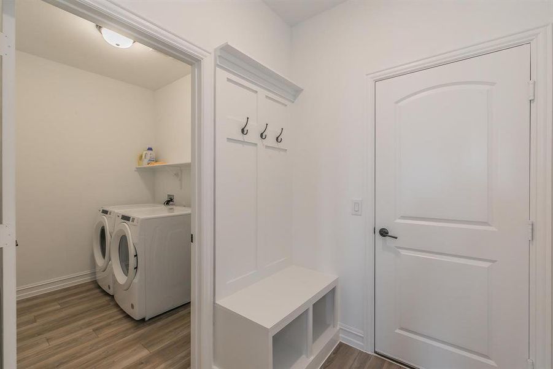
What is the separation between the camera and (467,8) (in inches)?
56.2

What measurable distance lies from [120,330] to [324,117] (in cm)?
252

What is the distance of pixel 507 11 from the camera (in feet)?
4.34

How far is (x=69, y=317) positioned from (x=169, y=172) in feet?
6.13

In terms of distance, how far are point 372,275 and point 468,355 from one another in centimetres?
66

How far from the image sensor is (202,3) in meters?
1.47

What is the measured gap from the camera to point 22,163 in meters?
2.62

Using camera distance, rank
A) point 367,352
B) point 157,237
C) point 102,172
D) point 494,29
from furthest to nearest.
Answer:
point 102,172 > point 157,237 > point 367,352 > point 494,29

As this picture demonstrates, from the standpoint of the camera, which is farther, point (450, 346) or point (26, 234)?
point (26, 234)

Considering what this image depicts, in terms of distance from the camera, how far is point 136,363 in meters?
1.68

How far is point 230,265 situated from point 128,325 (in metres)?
1.35

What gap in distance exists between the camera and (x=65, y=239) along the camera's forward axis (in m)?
2.90

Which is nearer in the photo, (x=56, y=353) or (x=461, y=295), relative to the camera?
(x=461, y=295)

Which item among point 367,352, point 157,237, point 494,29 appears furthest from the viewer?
point 157,237

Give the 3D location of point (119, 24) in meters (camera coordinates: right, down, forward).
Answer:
(-0.75, -0.77, 1.14)

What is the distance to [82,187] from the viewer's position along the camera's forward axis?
119 inches

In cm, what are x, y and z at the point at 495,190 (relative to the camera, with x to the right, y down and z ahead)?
(127, 4, 137)

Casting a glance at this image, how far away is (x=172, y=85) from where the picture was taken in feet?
10.9

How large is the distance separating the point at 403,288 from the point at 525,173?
982mm

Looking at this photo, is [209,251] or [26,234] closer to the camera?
[209,251]

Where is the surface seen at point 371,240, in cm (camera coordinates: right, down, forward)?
(71, 41, 176)

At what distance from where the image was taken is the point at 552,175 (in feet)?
4.02

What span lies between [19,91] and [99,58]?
90cm
